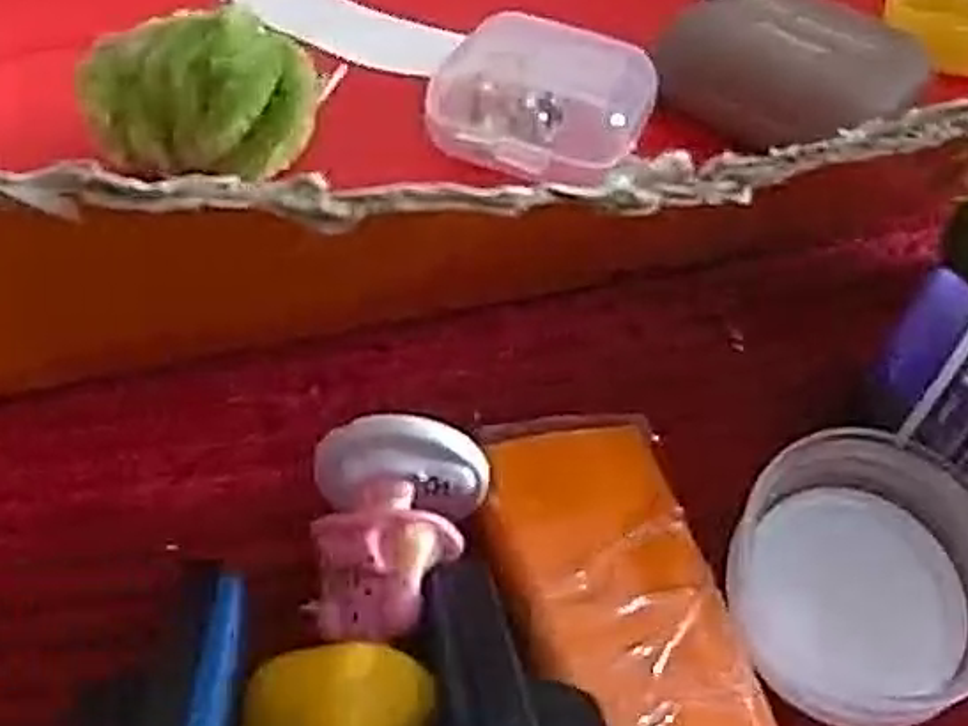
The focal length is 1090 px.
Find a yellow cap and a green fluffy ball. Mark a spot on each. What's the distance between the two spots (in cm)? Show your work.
Yellow cap: pixel (945, 25), depth: about 19.9 cm
Green fluffy ball: pixel (197, 96), depth: about 15.0 cm
Difference in the image plane: about 15.2 cm
Depth difference = 19.9 - 15.0 = 4.9 cm
Straight-line distance = sqrt(difference in the image plane^2 + depth difference^2) = sqrt(15.2^2 + 4.9^2) = 16.0 cm
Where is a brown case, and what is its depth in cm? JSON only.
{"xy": [795, 61], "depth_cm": 17.3}
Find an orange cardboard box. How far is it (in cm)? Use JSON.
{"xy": [158, 282], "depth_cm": 12.5}
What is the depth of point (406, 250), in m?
0.126
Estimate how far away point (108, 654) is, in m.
0.119
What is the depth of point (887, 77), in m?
0.171
